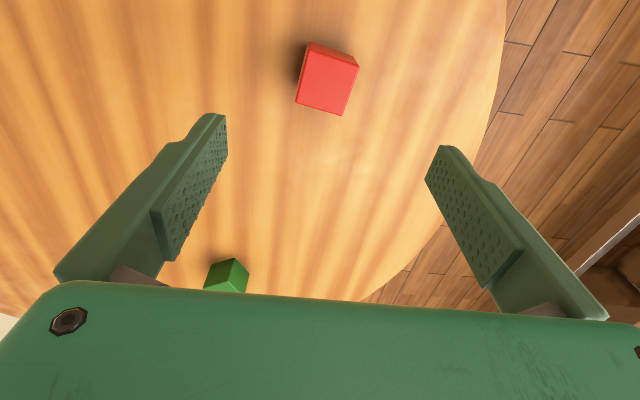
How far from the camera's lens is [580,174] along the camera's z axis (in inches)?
41.38

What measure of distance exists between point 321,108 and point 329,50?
0.154ft

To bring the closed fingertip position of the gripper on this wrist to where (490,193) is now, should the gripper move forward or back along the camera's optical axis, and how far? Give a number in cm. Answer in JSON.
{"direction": "back", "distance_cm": 3.4}

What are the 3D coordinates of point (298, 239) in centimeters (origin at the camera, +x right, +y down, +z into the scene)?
(-2.9, 5.4, 38.7)

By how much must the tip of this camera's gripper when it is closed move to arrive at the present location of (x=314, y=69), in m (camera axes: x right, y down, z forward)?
(-0.011, -0.075, 0.074)

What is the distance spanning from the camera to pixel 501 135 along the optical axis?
0.952 m

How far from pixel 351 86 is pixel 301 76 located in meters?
0.040

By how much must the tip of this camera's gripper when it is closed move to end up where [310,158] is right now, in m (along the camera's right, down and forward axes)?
(-0.017, -0.020, 0.166)

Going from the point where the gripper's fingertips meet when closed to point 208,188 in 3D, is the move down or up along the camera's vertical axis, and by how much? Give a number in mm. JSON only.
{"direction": "down", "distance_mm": 21}

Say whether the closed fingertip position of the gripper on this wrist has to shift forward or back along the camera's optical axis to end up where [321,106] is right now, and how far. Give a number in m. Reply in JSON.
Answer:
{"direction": "forward", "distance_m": 0.091}

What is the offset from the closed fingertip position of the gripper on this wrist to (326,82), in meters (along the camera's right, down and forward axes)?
(-0.001, -0.068, 0.080)

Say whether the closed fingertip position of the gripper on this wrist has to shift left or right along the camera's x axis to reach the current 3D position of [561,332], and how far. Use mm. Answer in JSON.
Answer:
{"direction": "right", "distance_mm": 37}

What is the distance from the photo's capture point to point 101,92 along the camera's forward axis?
0.869 feet

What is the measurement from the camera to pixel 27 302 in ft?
1.559

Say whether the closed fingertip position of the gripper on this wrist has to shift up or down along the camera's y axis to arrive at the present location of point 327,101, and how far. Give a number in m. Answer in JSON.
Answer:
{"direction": "up", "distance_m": 0.056}

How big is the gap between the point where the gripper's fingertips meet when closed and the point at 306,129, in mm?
154

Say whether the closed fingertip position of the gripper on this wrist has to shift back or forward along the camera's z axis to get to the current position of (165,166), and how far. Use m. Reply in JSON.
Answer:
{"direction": "back", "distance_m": 0.051}

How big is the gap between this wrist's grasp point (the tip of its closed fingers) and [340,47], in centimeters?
14.5

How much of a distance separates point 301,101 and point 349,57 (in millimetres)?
55

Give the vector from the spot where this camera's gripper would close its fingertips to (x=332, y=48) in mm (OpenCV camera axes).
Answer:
(4, -105, 100)
